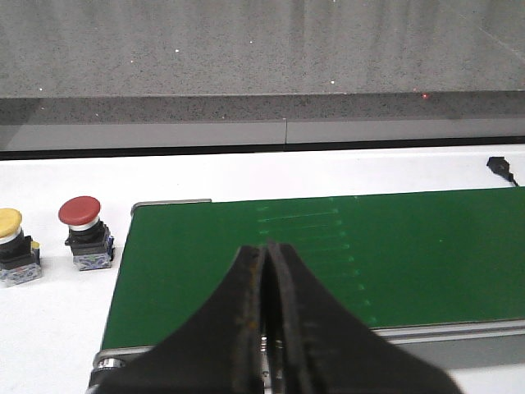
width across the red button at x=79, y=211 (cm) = 3.7
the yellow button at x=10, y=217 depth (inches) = 15.1
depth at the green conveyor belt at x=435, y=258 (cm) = 35.1
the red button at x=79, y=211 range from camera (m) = 0.389
